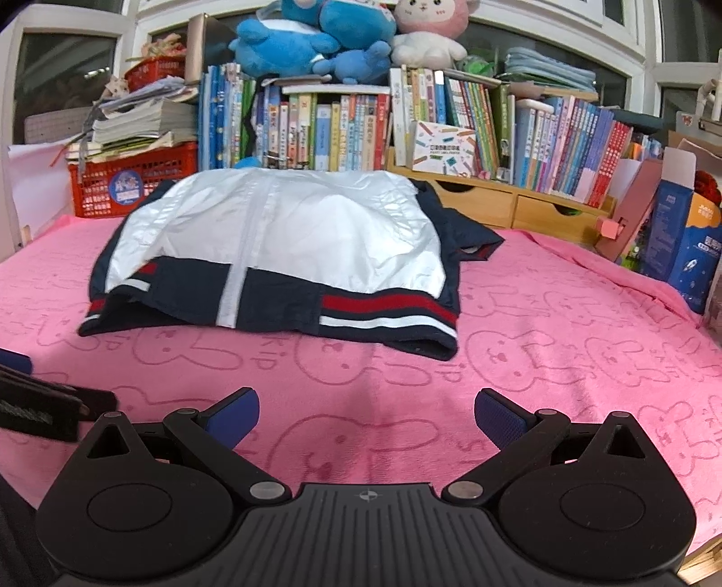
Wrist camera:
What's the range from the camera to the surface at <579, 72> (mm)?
Approx. 475 millimetres.
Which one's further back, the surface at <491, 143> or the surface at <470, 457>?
The surface at <491, 143>.
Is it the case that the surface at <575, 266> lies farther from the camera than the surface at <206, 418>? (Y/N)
Y.
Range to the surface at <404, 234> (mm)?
Approx. 315 millimetres.
